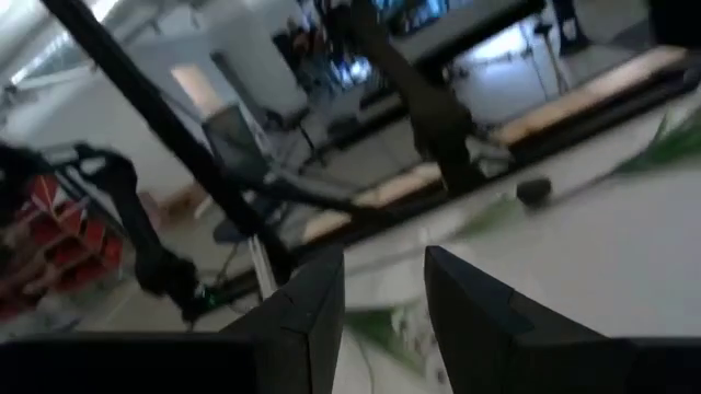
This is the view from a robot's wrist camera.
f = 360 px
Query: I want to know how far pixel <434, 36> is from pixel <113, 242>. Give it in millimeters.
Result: 4806 millimeters
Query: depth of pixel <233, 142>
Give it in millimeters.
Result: 2224 millimeters
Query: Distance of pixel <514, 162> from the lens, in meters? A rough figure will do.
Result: 0.56 meters
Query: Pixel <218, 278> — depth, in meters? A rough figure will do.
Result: 0.80 meters
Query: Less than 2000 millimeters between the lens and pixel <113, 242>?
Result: no
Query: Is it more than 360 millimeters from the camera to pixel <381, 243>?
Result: yes
